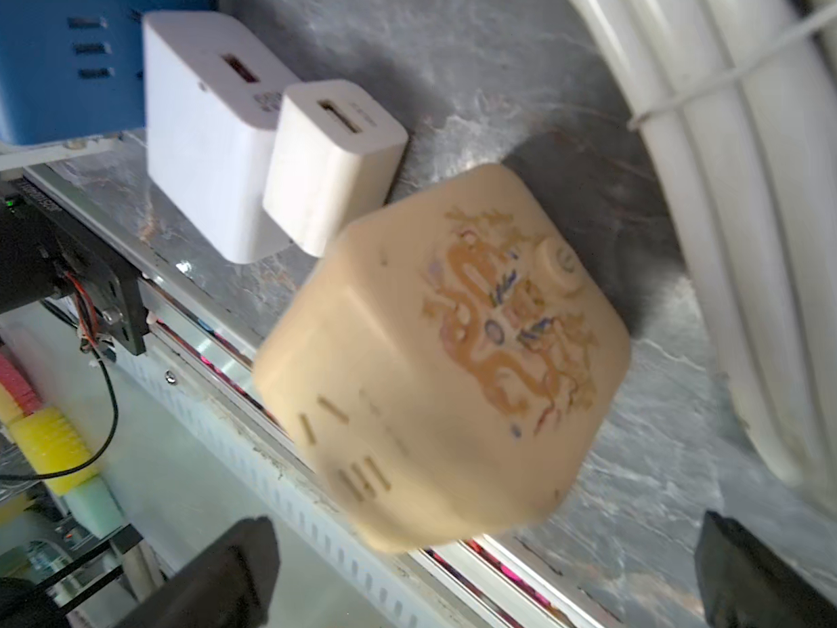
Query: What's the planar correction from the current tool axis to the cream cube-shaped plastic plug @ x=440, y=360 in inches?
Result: Move 0.3 inches left and 1.9 inches up.
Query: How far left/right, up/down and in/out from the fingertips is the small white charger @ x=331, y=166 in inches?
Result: To get to the small white charger @ x=331, y=166: 1.4 inches left, 2.6 inches up and 1.8 inches forward.
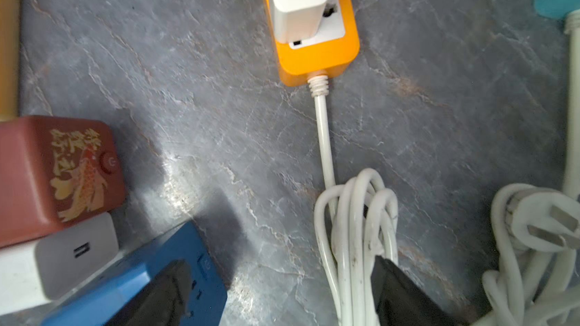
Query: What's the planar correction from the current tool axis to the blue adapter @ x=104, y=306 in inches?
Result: Move 3.3 inches left and 1.0 inches down.
